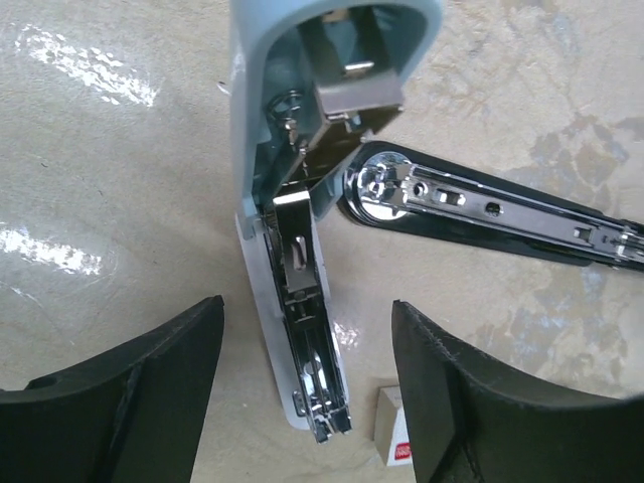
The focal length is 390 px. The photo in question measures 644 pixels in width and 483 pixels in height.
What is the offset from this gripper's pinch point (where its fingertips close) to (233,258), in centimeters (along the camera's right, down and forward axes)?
(-3.0, -1.9, 0.9)

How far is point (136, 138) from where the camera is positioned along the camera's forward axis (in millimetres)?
139

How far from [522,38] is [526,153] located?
2.11 inches

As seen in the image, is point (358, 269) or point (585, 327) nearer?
point (358, 269)

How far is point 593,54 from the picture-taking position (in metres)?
0.198

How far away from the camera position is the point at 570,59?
194 mm

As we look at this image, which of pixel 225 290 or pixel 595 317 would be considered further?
pixel 595 317

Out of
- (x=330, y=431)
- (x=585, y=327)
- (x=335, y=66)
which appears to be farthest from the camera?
(x=585, y=327)

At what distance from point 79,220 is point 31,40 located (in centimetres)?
5.9

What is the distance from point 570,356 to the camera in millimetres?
229

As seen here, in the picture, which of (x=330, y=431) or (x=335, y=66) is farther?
(x=330, y=431)

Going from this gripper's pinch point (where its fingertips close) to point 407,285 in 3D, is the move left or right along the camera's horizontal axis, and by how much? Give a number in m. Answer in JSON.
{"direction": "right", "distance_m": 0.045}

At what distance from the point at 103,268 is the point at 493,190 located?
153mm

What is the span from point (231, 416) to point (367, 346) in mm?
67

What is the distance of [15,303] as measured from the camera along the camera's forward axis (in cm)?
13.5

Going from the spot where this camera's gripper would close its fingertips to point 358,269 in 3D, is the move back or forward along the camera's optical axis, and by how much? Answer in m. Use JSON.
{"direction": "forward", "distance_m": 0.027}

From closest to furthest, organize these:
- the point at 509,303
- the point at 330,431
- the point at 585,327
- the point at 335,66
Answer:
1. the point at 335,66
2. the point at 330,431
3. the point at 509,303
4. the point at 585,327

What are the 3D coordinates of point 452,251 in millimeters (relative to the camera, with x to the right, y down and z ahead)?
(60, 3, 190)

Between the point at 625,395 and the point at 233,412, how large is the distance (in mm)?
248

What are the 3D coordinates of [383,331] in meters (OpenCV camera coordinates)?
(0.026, 0.041, 0.185)

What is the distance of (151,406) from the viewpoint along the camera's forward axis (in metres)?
0.086

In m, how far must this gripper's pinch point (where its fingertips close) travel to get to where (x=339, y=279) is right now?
0.030

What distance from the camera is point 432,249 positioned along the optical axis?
7.33 inches

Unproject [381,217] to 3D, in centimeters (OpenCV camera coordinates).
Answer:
(2.3, -1.1, 16.6)

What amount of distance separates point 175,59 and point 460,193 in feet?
0.384

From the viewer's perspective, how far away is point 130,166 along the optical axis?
0.458ft

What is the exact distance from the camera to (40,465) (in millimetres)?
55
